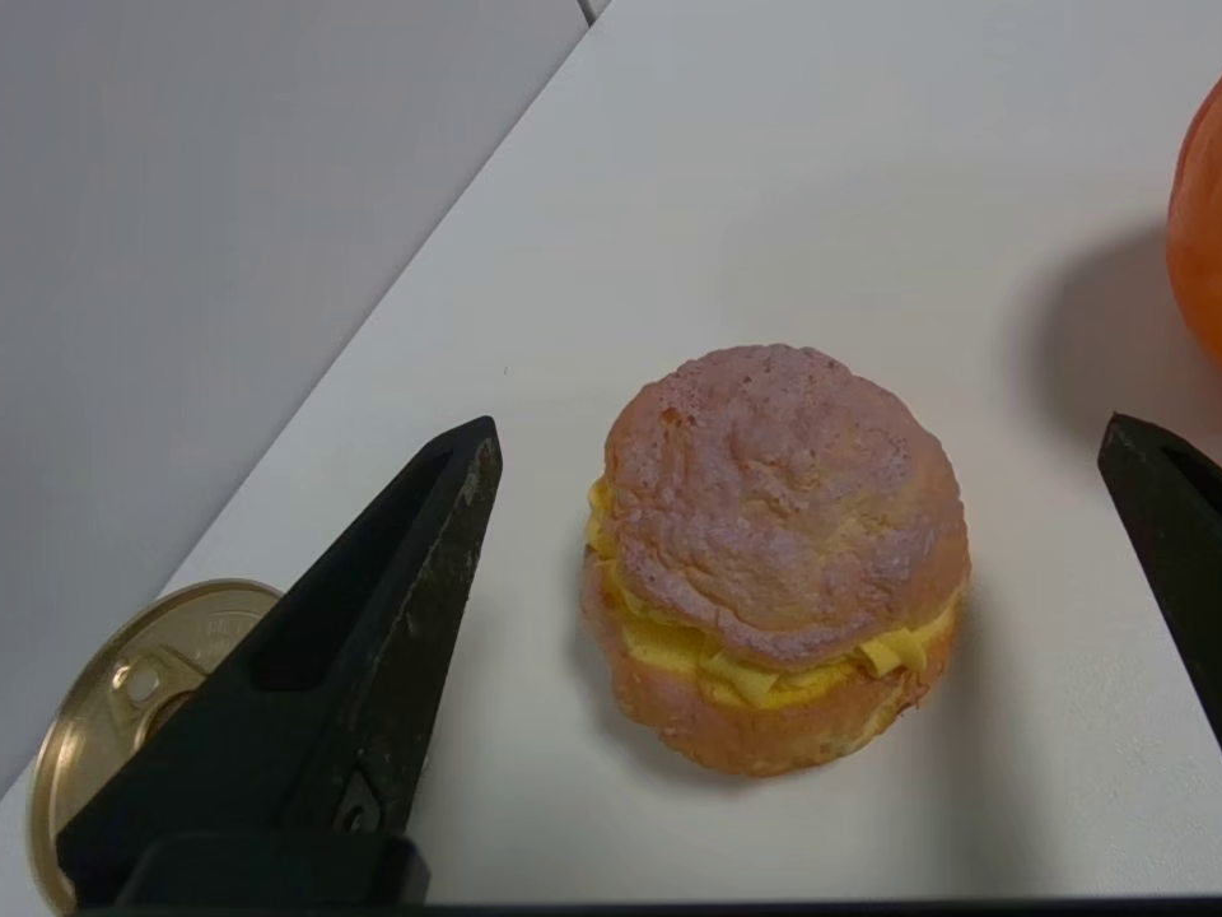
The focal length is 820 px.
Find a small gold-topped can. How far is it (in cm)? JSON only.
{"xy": [115, 688], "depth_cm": 16.8}
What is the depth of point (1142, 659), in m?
0.162
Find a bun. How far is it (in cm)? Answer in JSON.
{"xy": [775, 559], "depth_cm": 12.7}
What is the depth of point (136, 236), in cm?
18.9
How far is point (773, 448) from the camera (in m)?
0.131
